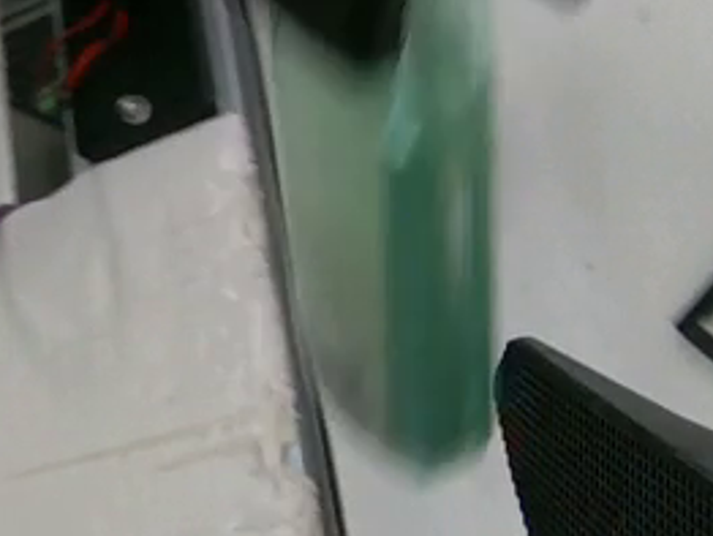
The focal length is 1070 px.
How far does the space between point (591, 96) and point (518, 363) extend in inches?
10.58

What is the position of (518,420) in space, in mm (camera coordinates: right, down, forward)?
(20, 20, 145)

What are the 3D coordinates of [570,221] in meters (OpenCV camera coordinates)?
(0.073, -0.017, 0.392)

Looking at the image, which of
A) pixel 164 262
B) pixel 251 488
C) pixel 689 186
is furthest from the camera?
pixel 164 262

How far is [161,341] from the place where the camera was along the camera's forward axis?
1.446 ft

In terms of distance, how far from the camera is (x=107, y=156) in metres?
0.465

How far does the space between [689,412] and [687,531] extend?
0.281 m

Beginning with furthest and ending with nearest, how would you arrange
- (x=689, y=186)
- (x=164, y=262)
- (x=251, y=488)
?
(x=164, y=262), (x=251, y=488), (x=689, y=186)

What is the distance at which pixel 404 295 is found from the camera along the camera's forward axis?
8.9 centimetres

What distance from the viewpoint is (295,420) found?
1.355ft

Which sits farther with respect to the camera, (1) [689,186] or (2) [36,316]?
(2) [36,316]

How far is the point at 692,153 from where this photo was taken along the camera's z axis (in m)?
0.381

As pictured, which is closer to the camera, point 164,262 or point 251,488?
point 251,488

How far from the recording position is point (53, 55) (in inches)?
19.44

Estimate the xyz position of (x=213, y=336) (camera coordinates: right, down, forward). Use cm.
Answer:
(-5.9, 2.7, 43.2)

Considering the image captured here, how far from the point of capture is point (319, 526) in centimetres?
40.2

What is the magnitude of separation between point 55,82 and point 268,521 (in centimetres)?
22.7

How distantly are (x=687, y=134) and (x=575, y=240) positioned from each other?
0.051 m

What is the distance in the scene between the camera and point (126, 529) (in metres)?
0.431

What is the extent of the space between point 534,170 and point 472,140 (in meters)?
0.324

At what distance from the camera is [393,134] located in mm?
80

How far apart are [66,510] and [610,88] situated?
0.274m
